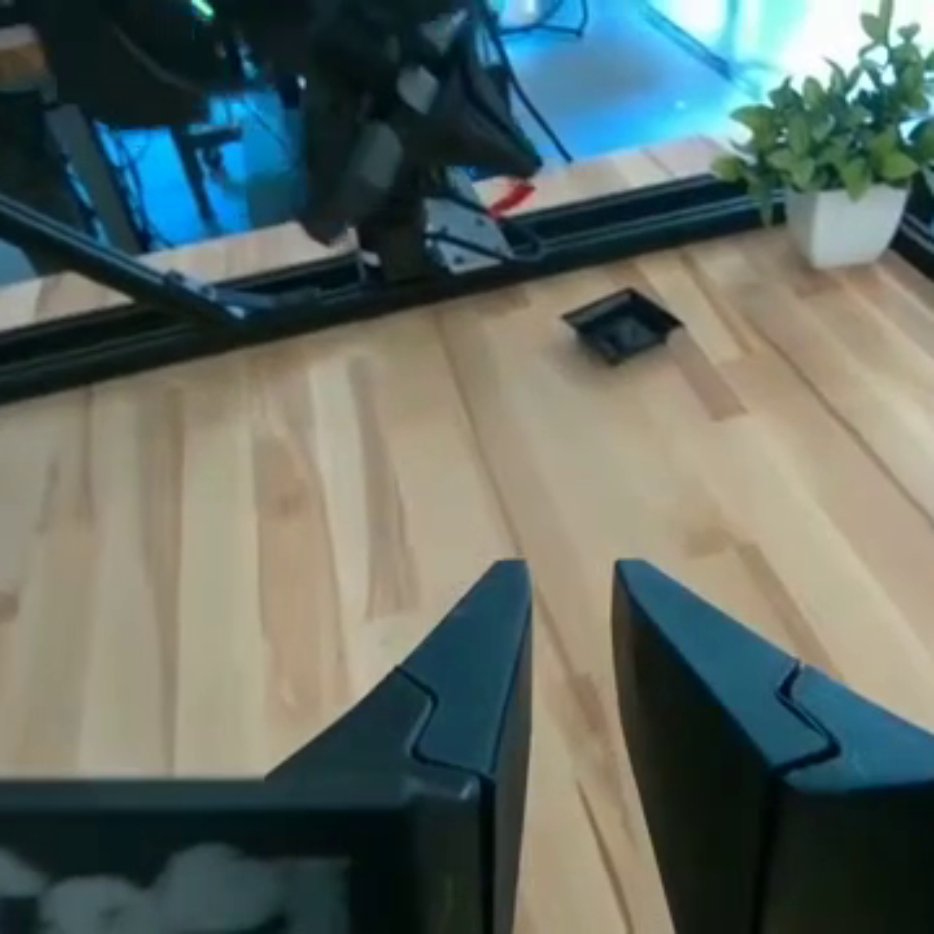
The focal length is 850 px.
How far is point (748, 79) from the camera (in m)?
3.061
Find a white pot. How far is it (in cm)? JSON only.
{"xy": [844, 229], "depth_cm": 59.6}
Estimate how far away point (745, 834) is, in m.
0.064
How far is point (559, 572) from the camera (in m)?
0.449
